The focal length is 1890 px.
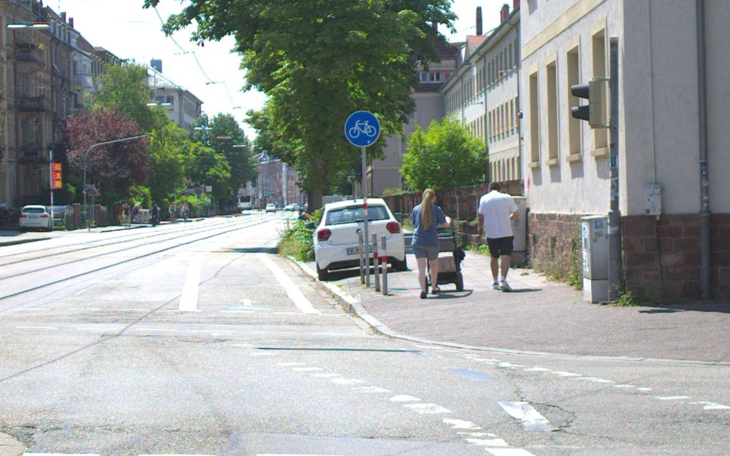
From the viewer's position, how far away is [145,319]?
2406 cm

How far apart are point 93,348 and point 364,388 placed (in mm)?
4979

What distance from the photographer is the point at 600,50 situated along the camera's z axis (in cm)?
2681

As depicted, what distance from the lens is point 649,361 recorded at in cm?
1859

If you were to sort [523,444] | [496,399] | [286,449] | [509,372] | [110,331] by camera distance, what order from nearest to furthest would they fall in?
[286,449], [523,444], [496,399], [509,372], [110,331]

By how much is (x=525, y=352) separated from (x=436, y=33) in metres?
39.7

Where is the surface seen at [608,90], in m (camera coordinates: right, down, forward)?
(2.99, -1.67, 23.38)

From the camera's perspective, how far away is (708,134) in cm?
2305

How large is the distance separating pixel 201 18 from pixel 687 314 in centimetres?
4400

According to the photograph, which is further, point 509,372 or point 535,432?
point 509,372

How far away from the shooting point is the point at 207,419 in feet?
42.3

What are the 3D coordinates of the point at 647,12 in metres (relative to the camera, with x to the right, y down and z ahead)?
(3.46, -2.61, 23.26)

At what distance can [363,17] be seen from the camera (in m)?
51.1

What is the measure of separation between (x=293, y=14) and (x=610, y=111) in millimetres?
29327

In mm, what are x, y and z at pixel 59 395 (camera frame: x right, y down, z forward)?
(-2340, 1276, 14452)

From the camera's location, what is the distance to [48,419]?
1274 cm

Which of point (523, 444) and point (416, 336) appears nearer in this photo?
point (523, 444)

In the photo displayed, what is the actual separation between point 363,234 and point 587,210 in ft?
24.9

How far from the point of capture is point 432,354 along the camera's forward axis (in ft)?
63.2

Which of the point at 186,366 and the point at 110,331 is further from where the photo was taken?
the point at 110,331

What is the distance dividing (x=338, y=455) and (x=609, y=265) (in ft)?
42.4

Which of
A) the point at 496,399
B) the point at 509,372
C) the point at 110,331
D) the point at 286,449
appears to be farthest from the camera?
the point at 110,331

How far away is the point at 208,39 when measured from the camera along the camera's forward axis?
65.9 meters
